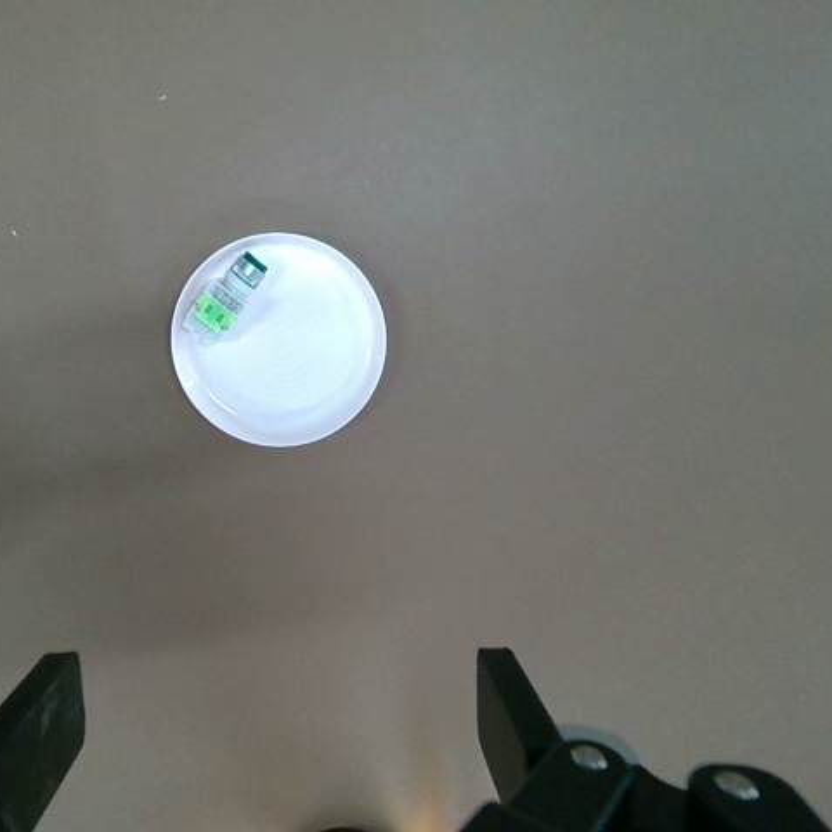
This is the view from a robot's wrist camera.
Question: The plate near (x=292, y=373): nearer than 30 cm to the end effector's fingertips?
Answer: no

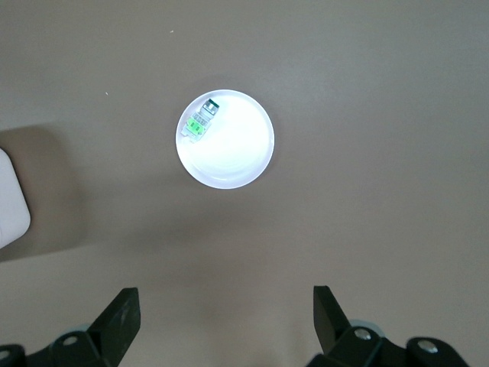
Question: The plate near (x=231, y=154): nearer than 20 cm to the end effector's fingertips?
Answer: no

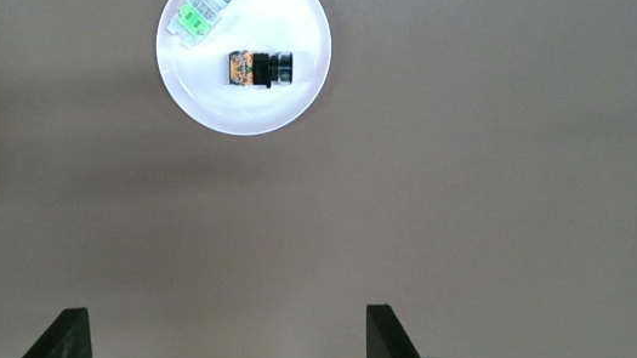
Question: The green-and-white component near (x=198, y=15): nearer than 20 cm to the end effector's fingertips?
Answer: no

